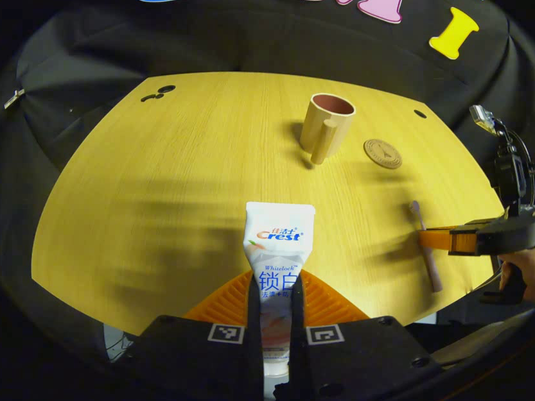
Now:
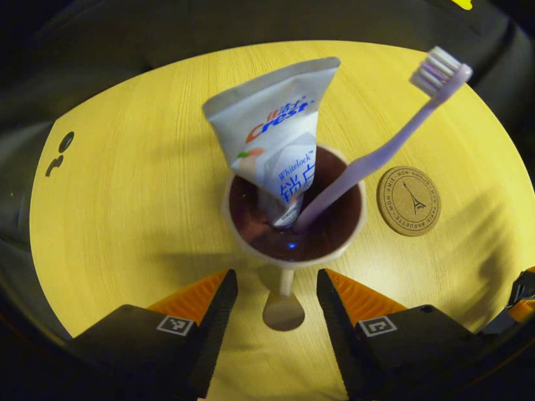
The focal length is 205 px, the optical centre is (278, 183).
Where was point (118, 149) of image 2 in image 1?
[219, 100]
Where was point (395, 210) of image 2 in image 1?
[374, 154]
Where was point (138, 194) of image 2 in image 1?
[233, 119]
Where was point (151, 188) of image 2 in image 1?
[244, 118]
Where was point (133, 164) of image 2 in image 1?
[231, 108]
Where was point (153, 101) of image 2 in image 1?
[244, 87]
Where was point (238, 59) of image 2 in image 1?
[297, 82]
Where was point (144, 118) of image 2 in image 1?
[239, 92]
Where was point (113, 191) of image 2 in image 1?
[213, 116]
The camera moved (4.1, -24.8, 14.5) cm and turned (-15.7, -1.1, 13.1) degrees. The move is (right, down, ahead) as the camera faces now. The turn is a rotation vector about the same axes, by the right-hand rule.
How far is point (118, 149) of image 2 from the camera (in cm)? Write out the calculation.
Same point in image 1: (219, 100)
Lens distortion: too large to triangulate
Estimated depth ≈ 23.6 cm
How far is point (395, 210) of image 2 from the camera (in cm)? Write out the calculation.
Same point in image 1: (374, 154)
Lens distortion: too large to triangulate
Estimated depth ≈ 20.1 cm
